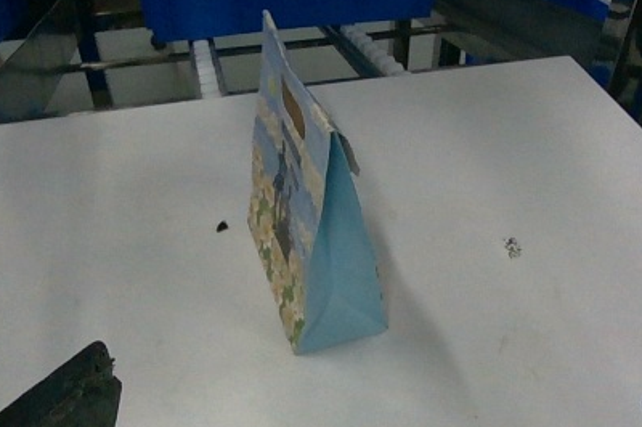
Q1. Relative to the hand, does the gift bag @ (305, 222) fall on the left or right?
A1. For the gift bag @ (305, 222), it's left.

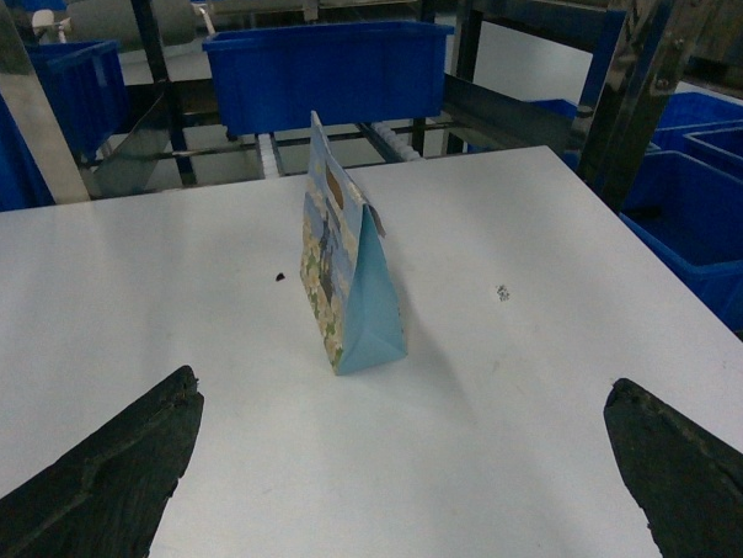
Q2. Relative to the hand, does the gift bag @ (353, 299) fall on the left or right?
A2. For the gift bag @ (353, 299), it's left.

